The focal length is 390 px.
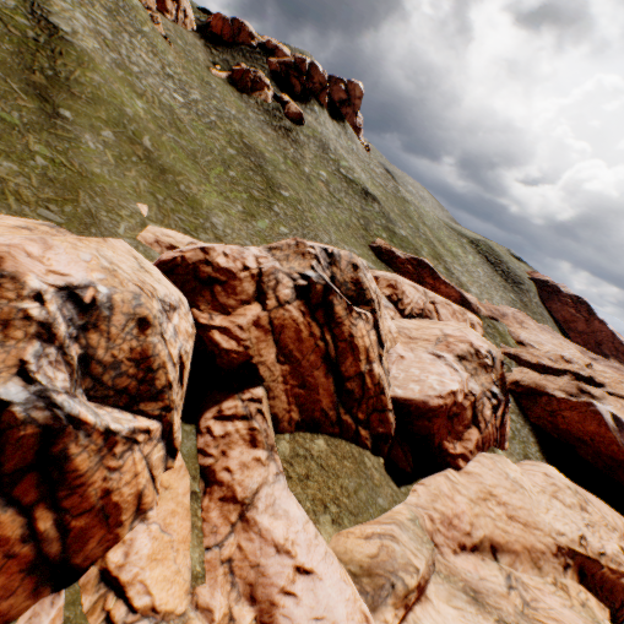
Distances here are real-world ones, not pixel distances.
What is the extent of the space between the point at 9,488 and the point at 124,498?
3.80 meters

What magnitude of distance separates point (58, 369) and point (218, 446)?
332 inches

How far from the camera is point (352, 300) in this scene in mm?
25792

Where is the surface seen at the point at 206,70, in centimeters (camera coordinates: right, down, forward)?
(-1412, -3220, 5199)

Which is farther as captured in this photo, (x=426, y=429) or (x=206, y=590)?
(x=426, y=429)

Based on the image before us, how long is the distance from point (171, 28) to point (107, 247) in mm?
52193

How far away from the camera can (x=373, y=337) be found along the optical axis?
2573 cm

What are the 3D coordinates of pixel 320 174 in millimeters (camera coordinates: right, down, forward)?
(1098, -18728, 53537)

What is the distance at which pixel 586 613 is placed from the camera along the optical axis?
2149 cm

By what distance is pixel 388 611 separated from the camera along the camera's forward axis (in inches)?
601

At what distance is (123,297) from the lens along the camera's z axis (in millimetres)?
13120

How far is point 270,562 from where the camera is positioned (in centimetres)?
1471

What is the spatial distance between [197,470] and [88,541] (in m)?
5.28

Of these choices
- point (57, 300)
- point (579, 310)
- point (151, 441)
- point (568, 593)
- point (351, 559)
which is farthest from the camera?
point (579, 310)

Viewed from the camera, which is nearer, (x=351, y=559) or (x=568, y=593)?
(x=351, y=559)

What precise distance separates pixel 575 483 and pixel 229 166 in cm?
4478

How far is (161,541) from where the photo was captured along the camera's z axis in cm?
1372

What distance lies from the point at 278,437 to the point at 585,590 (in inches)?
823

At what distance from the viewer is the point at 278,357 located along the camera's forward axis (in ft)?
68.4

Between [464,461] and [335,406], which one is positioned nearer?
[335,406]

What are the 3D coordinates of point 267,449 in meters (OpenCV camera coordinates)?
(-2.06, 6.33, 18.04)

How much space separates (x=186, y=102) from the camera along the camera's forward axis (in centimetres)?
4214

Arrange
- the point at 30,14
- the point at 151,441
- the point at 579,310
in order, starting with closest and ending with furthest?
the point at 151,441
the point at 30,14
the point at 579,310
